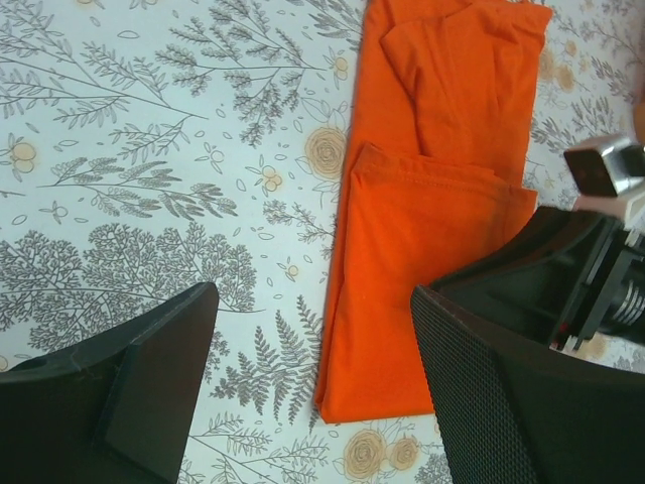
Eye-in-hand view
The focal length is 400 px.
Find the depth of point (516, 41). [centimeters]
36.6 cm
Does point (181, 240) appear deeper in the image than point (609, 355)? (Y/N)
N
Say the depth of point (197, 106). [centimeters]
25.6 cm
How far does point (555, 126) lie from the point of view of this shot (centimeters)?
42.6 cm
